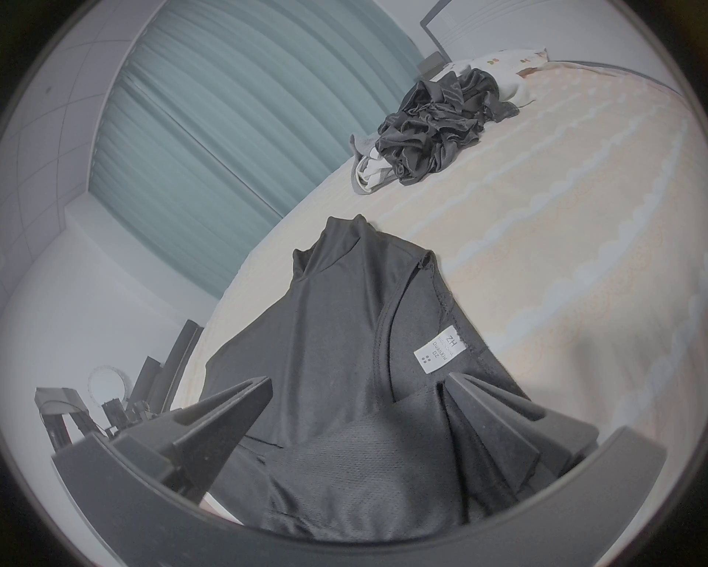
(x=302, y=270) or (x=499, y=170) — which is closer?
(x=499, y=170)

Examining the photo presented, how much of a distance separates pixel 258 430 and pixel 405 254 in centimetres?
25.9

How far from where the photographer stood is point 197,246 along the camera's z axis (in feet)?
5.581

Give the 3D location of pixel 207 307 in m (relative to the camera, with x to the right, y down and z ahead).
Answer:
(-1.891, 0.306, 2.093)

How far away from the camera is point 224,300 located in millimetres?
997

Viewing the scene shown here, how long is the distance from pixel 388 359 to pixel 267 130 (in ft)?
5.607

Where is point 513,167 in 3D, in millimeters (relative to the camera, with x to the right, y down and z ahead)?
(187, -136, 160)

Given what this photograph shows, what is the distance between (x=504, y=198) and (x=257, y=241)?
6.483ft

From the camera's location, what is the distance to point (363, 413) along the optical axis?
119mm

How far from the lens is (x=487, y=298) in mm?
117

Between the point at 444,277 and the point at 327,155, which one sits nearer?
the point at 444,277

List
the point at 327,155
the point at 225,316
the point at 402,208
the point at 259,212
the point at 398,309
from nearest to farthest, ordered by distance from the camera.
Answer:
1. the point at 398,309
2. the point at 402,208
3. the point at 225,316
4. the point at 327,155
5. the point at 259,212

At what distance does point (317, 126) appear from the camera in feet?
3.768

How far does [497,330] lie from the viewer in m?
0.101

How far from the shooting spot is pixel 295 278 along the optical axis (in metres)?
0.342

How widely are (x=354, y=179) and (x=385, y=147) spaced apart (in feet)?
0.499

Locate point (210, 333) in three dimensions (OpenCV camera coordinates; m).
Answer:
(-0.650, 0.226, 0.727)

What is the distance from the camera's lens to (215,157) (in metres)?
1.187

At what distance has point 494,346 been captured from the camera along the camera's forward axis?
9.7 centimetres

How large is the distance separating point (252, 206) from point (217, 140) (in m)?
0.655

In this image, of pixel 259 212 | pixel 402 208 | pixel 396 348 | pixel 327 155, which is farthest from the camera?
pixel 259 212

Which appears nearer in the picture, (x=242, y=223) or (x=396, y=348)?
(x=396, y=348)

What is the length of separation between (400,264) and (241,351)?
0.341 m
